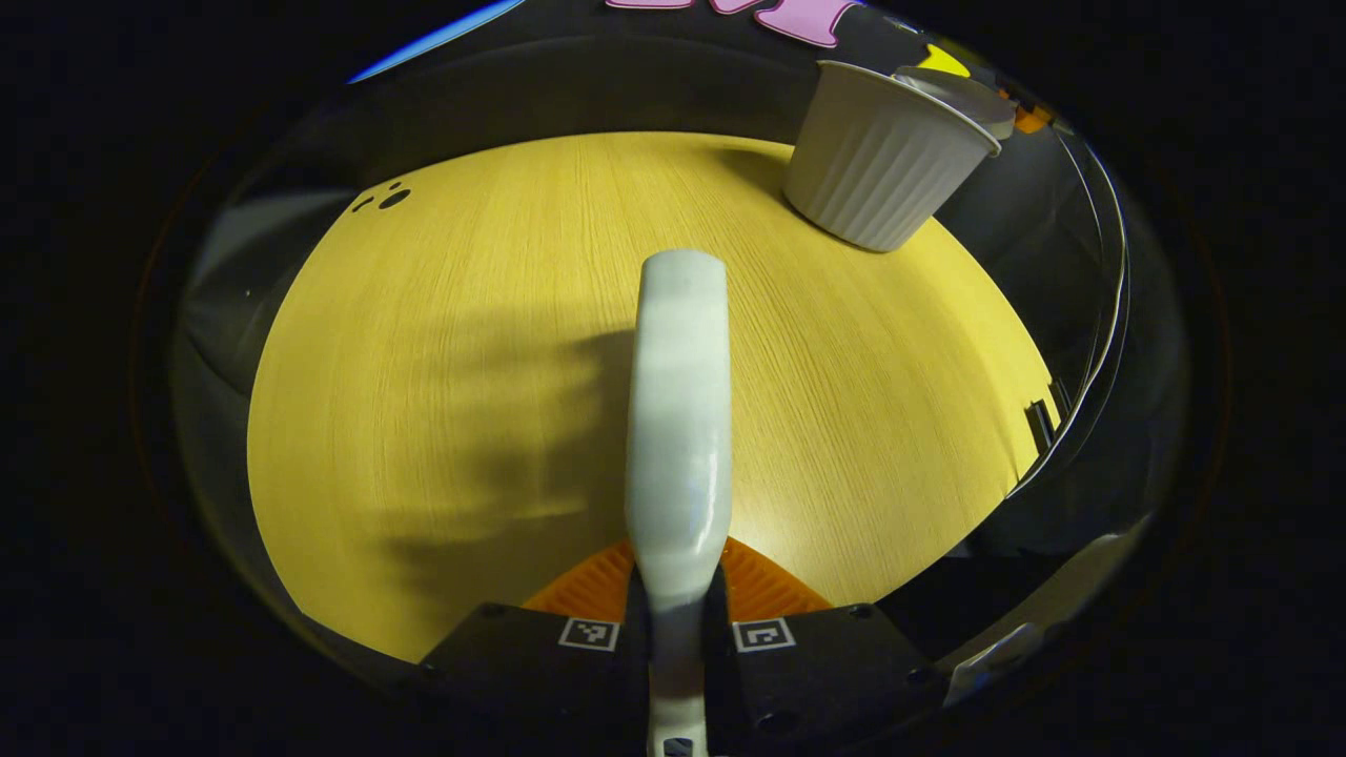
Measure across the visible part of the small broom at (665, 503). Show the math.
True size ≈ 3.2 cm
Edges: (626, 503), (731, 503)
Apparent size = 731 - 626 = 105 px
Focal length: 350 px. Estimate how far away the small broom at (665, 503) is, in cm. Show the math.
Distance from the camera = focal length * true size / apparent size = 350 * 3.2 / 105 = 10.7 cm
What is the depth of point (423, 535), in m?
0.145
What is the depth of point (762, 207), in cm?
29.4
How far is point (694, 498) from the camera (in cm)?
9.9
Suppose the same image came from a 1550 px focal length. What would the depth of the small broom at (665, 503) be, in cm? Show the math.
Distance from the camera = focal length * true size / apparent size = 1550 * 3.2 / 105 = 47.2 cm
